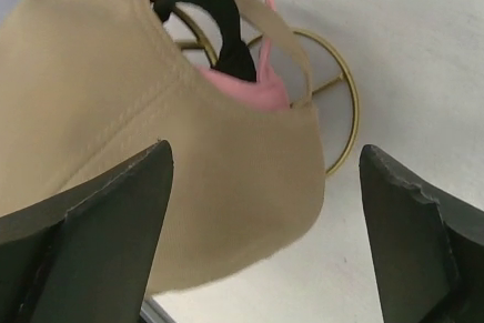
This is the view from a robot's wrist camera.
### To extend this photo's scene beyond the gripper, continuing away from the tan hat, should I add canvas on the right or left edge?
right

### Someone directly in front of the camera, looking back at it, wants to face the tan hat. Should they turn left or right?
right

